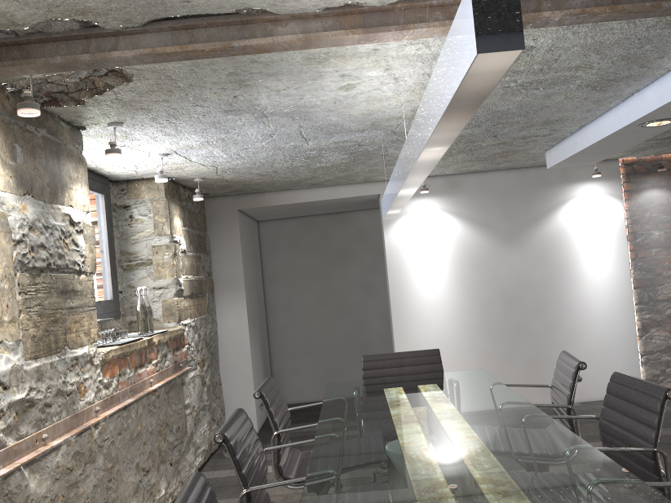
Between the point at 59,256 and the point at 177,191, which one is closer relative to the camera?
the point at 59,256

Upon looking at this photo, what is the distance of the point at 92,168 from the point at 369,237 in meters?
3.80

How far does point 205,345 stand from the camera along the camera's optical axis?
5874mm

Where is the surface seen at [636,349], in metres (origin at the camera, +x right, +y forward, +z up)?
(2.70, 6.42, -0.88)

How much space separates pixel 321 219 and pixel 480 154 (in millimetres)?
2740

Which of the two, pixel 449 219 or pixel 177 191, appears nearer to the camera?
pixel 177 191

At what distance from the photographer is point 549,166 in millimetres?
5585

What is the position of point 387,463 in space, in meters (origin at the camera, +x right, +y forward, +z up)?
(0.17, 2.30, -0.68)

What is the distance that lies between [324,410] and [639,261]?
4.00 metres

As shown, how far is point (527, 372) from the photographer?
21.1 ft

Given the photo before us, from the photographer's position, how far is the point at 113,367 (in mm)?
3633

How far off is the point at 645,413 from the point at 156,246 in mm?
3630

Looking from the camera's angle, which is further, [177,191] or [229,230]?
[229,230]

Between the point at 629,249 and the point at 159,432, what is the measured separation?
4.36 metres

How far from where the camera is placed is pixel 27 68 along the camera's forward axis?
90.9 inches

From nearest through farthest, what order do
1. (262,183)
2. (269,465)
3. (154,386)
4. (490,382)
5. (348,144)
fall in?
1. (490,382)
2. (154,386)
3. (348,144)
4. (269,465)
5. (262,183)

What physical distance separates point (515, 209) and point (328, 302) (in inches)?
93.4

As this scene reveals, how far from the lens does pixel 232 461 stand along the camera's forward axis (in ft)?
7.91

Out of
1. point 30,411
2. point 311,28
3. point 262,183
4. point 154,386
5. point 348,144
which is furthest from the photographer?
point 262,183

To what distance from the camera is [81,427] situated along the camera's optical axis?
10.0 feet

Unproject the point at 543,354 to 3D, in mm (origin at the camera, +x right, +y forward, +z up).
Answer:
(1868, 6441, -923)

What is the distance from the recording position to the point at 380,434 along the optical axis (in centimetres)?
273

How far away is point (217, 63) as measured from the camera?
2.71 meters
